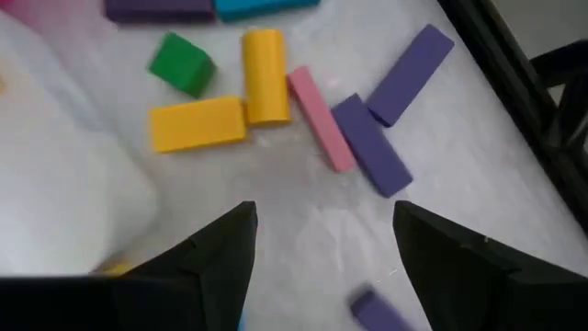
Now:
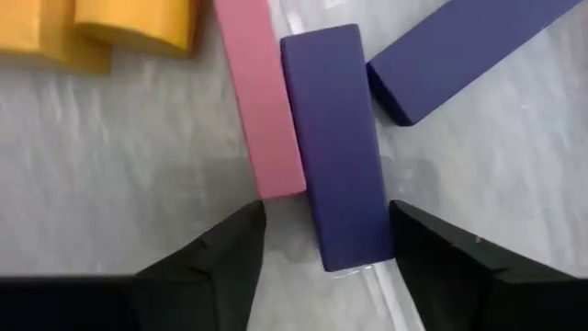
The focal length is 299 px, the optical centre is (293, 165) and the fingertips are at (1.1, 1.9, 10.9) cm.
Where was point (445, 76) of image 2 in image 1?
[400, 102]
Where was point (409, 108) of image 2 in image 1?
[388, 119]
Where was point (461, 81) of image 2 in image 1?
[407, 102]
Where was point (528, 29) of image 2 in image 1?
[430, 69]
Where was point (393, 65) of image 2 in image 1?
[377, 102]
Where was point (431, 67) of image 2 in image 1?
[393, 100]
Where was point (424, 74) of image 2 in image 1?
[391, 103]
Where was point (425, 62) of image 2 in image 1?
[390, 98]
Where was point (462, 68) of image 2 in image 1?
[406, 97]
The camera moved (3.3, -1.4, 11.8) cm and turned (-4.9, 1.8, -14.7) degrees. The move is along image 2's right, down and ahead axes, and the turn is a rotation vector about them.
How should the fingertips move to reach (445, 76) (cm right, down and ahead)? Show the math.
Match in image 1: (400, 102)
Lens distortion: small
Without the rotation = (400, 102) rotated by (4.9, -1.8, 14.7) degrees = (407, 104)
Shift in x = 407 - 445 = -38 px
Pixels from centre = 407 - 293 = 114 px
Depth = (focal length * move right - pixels from centre * move ahead) / shift = (299 * 3.3 - 114 * 11.8) / (-38) = (986.7 - 1345.2) / (-38) = -358.5 / (-38) = 9.4 cm
Right of the camera = (x - centre x) * depth / focal length = (445 - 293) * 9.4 / 299 = 4.8 cm
Down from the camera = (y - centre y) * depth / focal length = (76 - 165) * 9.4 / 299 = -2.8 cm
From the fingertips = (right, down, depth) - fingertips = (4.8, -2.8, 9.4) - (1.1, 1.9, 10.9) = (3.7, -4.7, -1.5) cm
Between the fingers? no
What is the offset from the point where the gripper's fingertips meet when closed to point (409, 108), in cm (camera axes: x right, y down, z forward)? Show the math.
Match in image 1: (388, 119)
Lens distortion: small, but the point shifts too little to triangulate reliably
Depth by eye: about 9.2 cm
Right of the camera = (x - centre x) * depth / focal length = (409 - 293) * 9.2 / 299 = 3.6 cm
Down from the camera = (y - centre y) * depth / focal length = (108 - 165) * 9.2 / 299 = -1.8 cm
From the fingertips = (right, down, depth) - fingertips = (3.6, -1.8, 9.2) - (1.1, 1.9, 10.9) = (2.5, -3.7, -1.7) cm
Between the fingers? no
